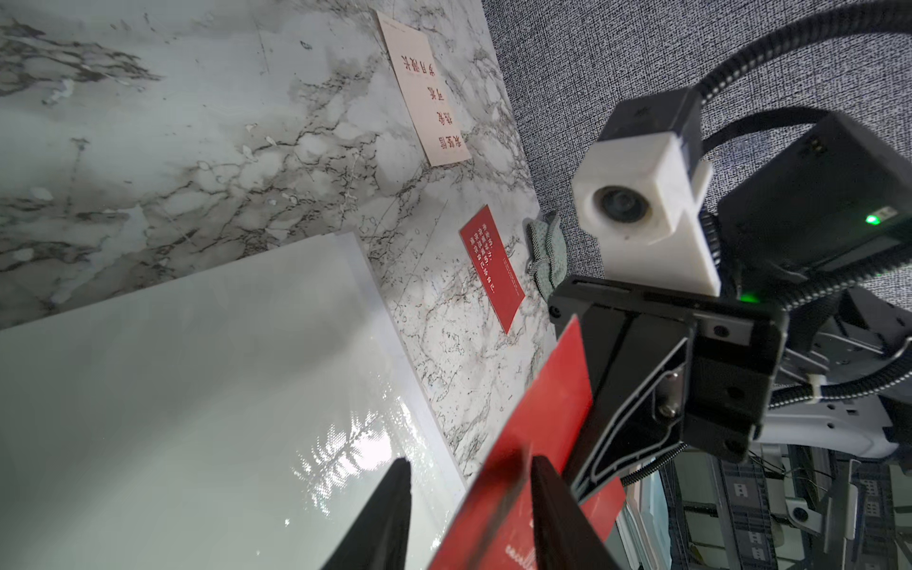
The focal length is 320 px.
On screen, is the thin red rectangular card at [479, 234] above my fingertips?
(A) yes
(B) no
A
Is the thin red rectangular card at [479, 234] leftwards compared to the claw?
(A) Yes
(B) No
B
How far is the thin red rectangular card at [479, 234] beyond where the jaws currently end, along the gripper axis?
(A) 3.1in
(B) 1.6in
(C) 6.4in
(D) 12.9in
D
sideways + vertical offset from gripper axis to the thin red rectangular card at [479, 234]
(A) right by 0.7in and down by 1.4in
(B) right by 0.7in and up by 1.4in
A
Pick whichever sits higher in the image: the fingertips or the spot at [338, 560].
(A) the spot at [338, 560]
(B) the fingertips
B
